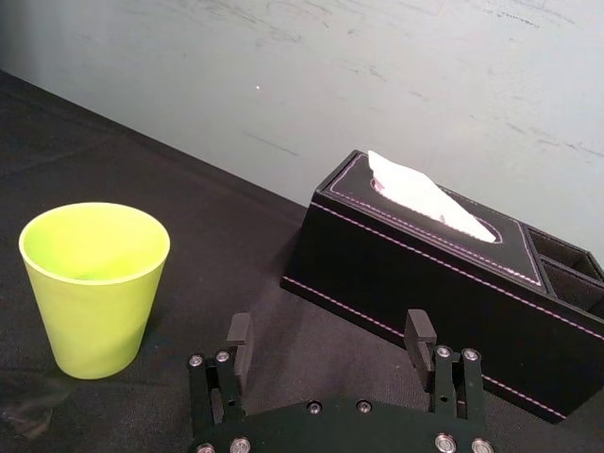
- Point to a yellow-green cup, then give the depth in centimeters.
- <95, 284>, 15 centimeters
- Let me know the depth of the black leather tissue box at <444, 284>.
- approx. 26 centimeters
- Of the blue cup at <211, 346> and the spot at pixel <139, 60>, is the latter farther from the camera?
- not in this picture
